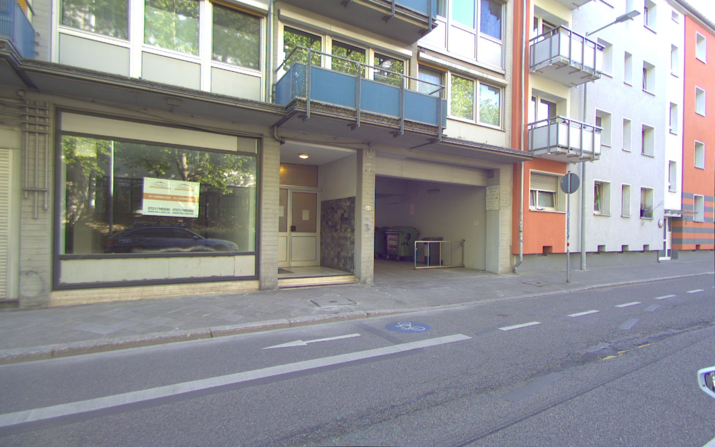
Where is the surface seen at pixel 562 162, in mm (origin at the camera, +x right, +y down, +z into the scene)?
(7486, -2259, 13557)

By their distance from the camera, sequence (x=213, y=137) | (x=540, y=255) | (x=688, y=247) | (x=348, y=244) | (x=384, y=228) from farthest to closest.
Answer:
1. (x=688, y=247)
2. (x=384, y=228)
3. (x=540, y=255)
4. (x=348, y=244)
5. (x=213, y=137)

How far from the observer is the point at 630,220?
53.2ft

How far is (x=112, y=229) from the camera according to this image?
717 inches

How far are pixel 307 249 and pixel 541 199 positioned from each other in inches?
355

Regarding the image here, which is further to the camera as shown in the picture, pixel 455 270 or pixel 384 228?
pixel 384 228

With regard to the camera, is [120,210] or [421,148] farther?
[120,210]

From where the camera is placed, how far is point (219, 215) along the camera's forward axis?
1225 centimetres

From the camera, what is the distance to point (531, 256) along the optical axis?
1309cm

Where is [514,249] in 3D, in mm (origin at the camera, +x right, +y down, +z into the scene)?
(5159, 734, 12281)

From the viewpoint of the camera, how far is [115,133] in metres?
6.86

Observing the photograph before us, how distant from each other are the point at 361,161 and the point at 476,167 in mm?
4947

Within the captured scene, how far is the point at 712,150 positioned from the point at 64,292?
3006 cm

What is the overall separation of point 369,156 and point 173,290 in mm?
5462

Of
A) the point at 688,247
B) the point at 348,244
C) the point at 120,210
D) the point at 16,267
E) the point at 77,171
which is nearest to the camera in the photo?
the point at 16,267

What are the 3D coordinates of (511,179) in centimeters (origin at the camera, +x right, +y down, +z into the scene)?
(509, -152, 1237)

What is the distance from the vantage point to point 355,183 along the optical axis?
31.6ft

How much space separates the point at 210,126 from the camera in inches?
302

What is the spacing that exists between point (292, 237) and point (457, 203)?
6.46m

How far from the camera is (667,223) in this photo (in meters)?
19.1

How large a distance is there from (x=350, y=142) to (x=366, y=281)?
3.41m

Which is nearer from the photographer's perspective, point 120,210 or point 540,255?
point 540,255

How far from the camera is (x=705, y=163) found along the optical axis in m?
20.5
